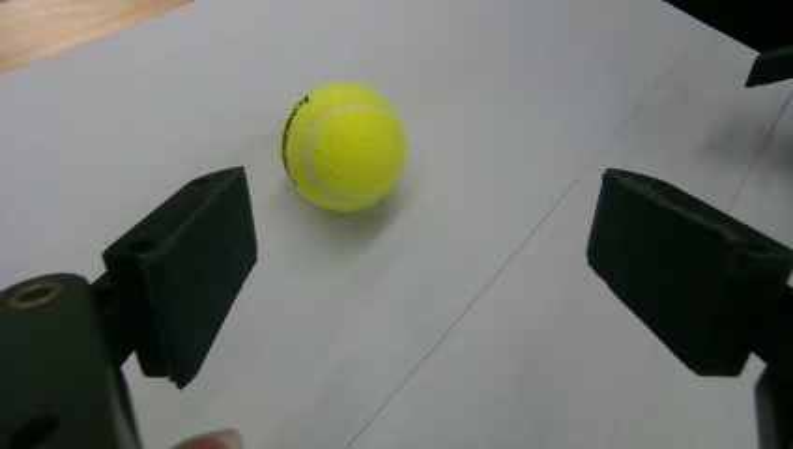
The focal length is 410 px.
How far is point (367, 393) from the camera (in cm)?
19.0
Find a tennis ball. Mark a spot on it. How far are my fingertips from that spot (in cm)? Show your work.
Where the fingertips would meet: pixel (414, 207), depth ≈ 10.8 cm
Tennis ball: pixel (343, 137), depth ≈ 18.8 cm
Forward = object depth - fingertip depth = 18.8 - 10.8 = 8.0 cm
Right of the fingertips ≈ -2.9 cm
Down from the fingertips ≈ -3.6 cm
Distance = sqrt(forward^2 + right^2 + down^2) = sqrt(8.0^2 + (-2.9)^2 + (-3.6)^2) = 9.2 cm
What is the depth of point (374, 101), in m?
0.20
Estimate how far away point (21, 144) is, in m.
0.23
